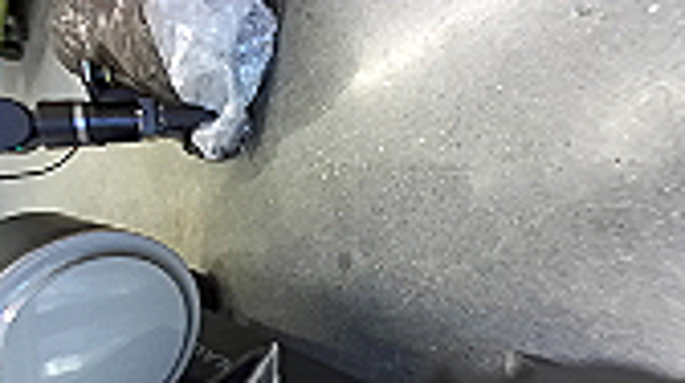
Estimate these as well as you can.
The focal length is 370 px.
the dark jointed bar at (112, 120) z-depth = 18 inches.
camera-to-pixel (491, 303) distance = 13 inches.
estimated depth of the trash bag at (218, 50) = 18 inches.
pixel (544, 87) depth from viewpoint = 12 inches.
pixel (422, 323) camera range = 15 inches.
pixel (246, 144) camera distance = 22 inches.
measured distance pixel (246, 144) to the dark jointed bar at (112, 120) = 7 inches.
